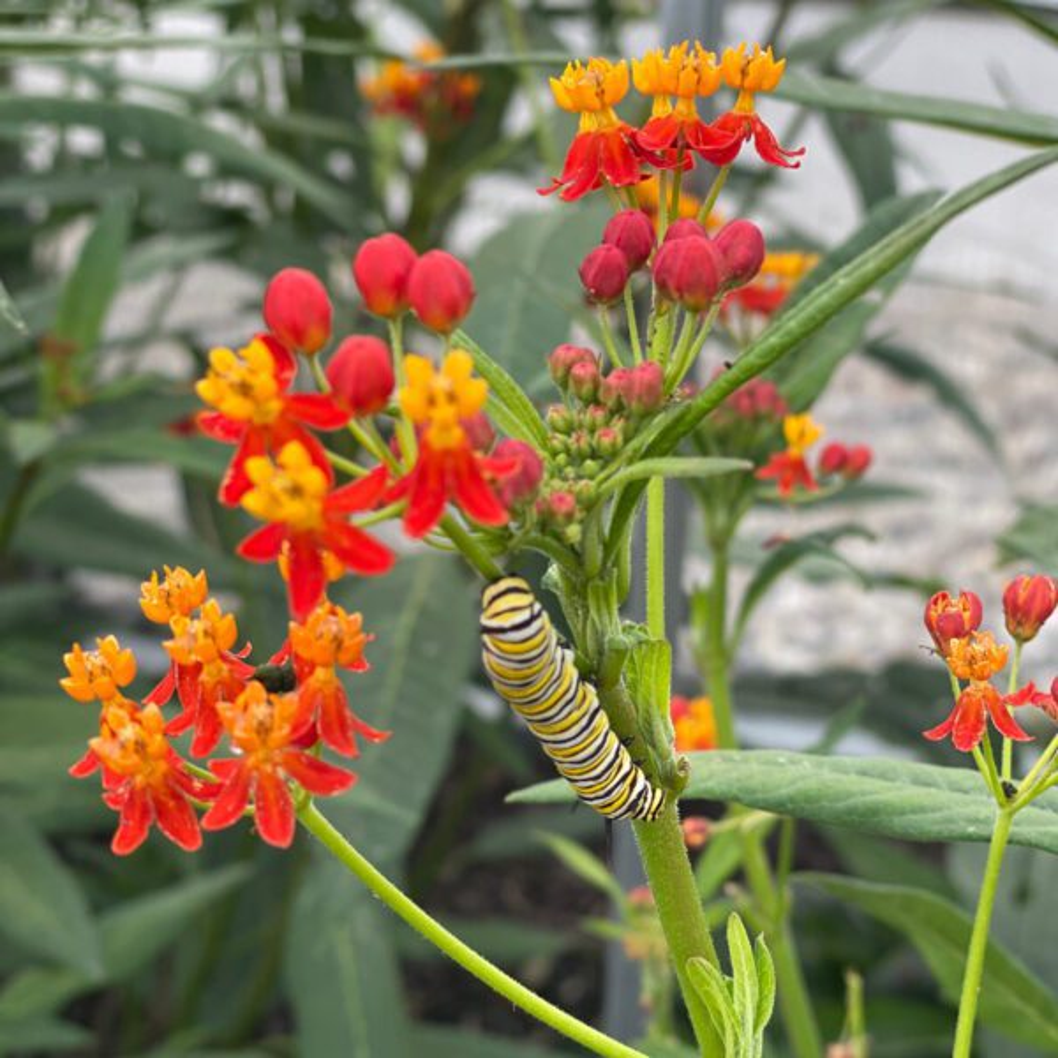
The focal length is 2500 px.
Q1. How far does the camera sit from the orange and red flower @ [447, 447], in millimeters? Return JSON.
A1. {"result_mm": 293}

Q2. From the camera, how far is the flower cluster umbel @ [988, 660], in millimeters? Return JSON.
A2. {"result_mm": 343}

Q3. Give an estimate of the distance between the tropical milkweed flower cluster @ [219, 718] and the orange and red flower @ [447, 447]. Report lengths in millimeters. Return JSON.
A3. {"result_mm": 55}

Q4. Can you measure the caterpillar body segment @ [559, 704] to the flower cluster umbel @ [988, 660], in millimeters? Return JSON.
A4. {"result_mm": 70}

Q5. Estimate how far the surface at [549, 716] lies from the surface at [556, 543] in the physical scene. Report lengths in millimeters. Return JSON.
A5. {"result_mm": 23}

